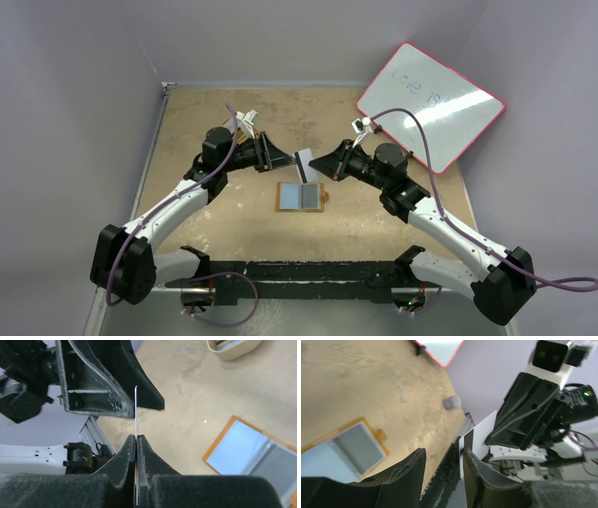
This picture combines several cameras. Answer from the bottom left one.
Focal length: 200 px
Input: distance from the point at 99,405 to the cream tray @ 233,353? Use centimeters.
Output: 31.8 cm
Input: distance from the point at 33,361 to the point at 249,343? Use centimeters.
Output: 36.7 cm
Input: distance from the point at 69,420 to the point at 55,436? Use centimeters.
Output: 8.2 cm
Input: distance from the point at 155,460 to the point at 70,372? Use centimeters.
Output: 15.5 cm
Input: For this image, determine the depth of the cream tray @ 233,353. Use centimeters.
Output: 40.3 cm
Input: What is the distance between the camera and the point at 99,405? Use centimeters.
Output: 20.4 cm
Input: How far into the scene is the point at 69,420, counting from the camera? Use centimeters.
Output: 77.2 cm
